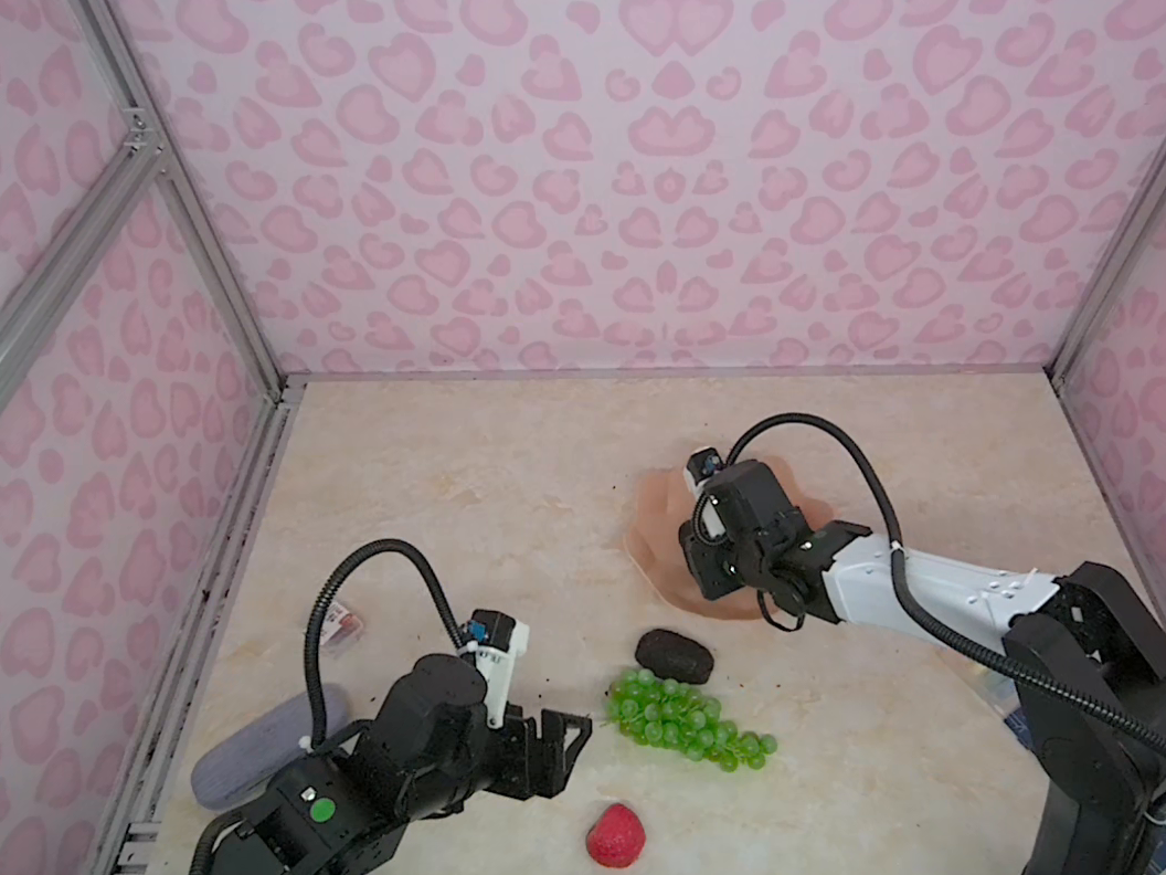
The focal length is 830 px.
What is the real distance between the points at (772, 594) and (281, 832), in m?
0.41
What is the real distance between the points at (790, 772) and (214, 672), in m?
0.66
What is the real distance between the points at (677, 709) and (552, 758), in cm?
22.5
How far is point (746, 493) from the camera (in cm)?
72.8
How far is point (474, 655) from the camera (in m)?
0.66
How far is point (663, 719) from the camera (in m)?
0.86
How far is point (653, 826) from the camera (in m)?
0.83
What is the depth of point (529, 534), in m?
1.06
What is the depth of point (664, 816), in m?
0.84
